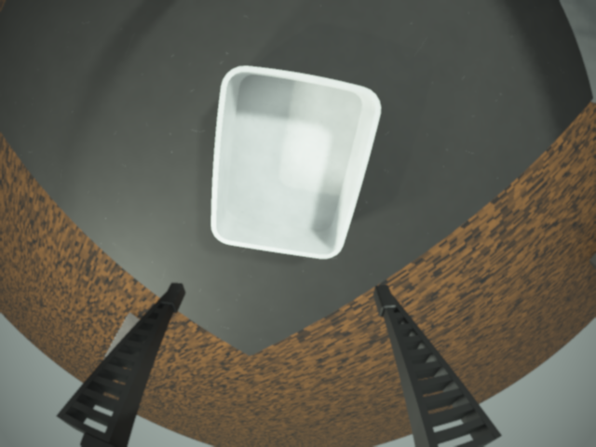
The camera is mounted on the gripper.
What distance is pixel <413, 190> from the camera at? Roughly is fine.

41 centimetres

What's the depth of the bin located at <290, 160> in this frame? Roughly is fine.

39 centimetres

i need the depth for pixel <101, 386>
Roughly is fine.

7 centimetres

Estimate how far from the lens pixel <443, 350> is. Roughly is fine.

171 centimetres

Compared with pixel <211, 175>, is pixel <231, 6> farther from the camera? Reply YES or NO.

NO

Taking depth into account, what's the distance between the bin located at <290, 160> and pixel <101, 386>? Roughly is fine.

36 centimetres

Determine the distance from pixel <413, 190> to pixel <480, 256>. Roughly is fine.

122 centimetres

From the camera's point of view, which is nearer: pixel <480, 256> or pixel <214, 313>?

Pixel <214, 313>

